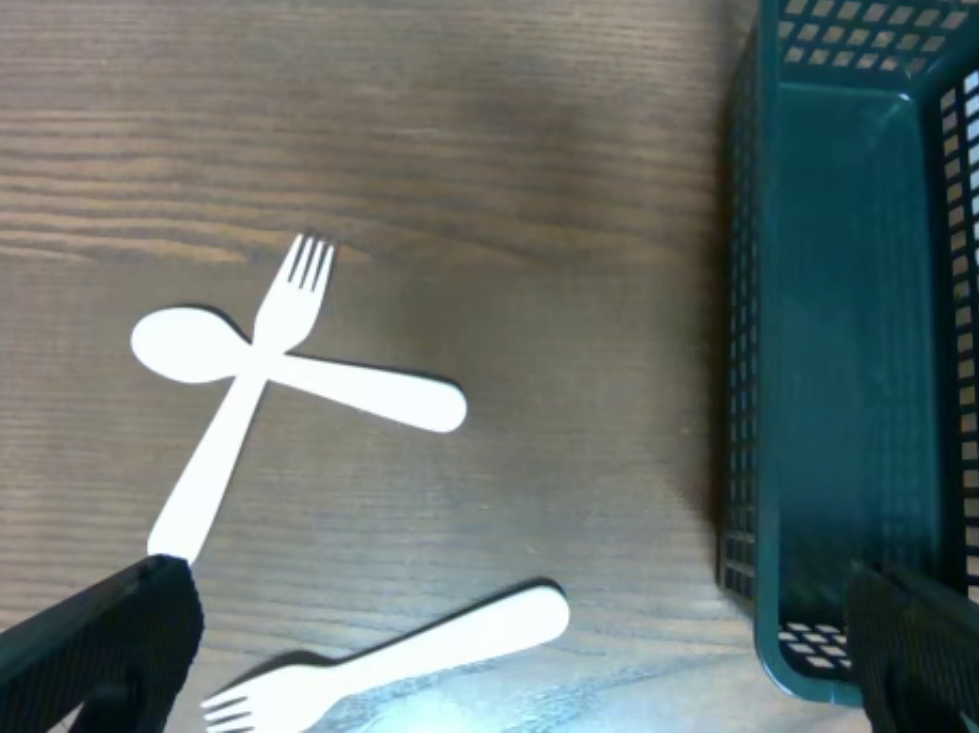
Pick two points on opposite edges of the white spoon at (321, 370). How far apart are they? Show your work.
True size ~ 15.8 cm
Opposite edges: (134, 334), (463, 398)
Apparent size = sqrt((463 - 134)**2 + (398 - 334)**2) = 335 px
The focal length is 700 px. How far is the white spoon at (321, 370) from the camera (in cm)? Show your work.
Distance from the camera = focal length * true size / apparent size = 700 * 15.8 / 335 = 33.0 cm
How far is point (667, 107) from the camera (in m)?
0.361
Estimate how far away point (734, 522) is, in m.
0.287
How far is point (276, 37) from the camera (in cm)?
36.3
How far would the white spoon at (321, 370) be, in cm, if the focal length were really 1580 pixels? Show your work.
Distance from the camera = focal length * true size / apparent size = 1580 * 15.8 / 335 = 74.5 cm
